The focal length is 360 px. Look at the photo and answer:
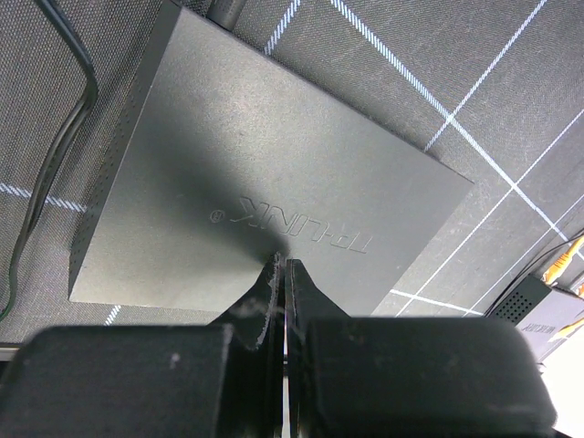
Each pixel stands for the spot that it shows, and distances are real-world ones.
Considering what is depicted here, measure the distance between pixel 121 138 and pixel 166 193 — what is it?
0.021m

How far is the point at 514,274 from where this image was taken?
0.343 m

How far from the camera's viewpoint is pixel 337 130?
12.6 centimetres

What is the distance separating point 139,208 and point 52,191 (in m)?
0.036

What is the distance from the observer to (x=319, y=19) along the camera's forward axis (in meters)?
0.125

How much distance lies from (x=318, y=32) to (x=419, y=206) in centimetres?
9.0

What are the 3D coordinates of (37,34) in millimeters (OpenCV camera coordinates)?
(-69, -50, 95)

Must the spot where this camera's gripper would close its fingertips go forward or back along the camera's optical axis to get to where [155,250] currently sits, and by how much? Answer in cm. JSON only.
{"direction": "back", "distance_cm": 2.7}

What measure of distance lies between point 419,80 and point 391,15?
3.4 centimetres

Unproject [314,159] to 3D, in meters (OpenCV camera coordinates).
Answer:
(0.008, -0.022, 0.128)

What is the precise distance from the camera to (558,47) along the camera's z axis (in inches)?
7.27

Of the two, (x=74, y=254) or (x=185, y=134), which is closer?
(x=185, y=134)

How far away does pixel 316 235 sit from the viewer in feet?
0.496

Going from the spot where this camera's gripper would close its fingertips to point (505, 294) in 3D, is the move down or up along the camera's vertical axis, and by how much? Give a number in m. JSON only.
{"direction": "down", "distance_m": 0.057}

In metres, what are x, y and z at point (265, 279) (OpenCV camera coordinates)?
(-0.009, 0.019, 0.114)

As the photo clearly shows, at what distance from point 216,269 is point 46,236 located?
6.2 cm

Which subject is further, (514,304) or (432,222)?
(514,304)

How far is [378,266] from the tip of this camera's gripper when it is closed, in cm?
5.9

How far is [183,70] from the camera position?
0.093m

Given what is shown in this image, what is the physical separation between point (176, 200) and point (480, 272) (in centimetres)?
28.1

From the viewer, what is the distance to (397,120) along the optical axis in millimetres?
168

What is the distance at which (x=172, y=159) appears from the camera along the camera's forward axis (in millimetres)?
106

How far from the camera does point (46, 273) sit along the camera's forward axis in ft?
0.446

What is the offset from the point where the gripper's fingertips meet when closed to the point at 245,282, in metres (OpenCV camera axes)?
(-0.017, 0.007, 0.000)

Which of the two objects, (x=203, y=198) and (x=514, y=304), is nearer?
(x=203, y=198)

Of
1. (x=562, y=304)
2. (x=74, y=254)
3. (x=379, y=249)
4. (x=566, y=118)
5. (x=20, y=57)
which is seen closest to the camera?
(x=20, y=57)

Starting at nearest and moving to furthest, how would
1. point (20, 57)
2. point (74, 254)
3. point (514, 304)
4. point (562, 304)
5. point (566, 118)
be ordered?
1. point (20, 57)
2. point (74, 254)
3. point (566, 118)
4. point (514, 304)
5. point (562, 304)
